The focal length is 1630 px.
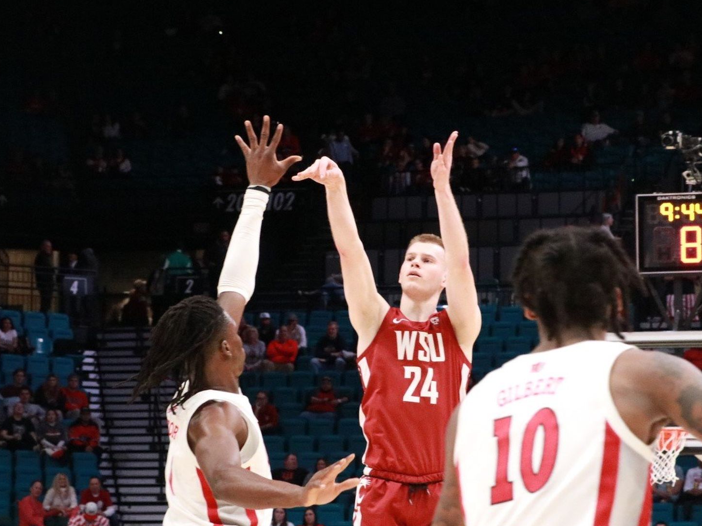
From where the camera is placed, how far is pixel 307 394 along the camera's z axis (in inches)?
902

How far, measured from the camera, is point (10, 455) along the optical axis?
2143 centimetres

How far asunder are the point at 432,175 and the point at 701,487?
43.8ft

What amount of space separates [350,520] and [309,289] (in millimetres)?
7227

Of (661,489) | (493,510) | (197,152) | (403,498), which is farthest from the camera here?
(197,152)

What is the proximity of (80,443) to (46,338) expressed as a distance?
3127 millimetres

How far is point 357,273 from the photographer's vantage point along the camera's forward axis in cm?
723

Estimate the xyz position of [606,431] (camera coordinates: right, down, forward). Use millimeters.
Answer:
(568, 374, 3649)

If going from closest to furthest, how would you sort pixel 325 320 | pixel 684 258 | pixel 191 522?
pixel 191 522, pixel 684 258, pixel 325 320

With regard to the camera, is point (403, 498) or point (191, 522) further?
point (403, 498)

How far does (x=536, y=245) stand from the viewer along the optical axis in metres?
3.93

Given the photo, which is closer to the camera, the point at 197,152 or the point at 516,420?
the point at 516,420

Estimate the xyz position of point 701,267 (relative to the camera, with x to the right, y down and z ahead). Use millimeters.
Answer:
(2806, 34, 13181)

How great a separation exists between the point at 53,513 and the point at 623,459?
1733cm

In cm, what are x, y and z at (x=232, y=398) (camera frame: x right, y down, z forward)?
(-41, 47, 568)

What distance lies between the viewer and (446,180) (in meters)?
6.91

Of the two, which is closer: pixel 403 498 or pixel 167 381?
pixel 403 498

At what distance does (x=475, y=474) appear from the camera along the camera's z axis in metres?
3.83

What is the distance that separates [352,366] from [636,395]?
1973cm

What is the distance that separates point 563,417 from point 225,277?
3.29 meters

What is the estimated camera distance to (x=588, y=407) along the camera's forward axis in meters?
3.66

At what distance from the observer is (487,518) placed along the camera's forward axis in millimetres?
3757

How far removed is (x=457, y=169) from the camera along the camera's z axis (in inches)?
1083
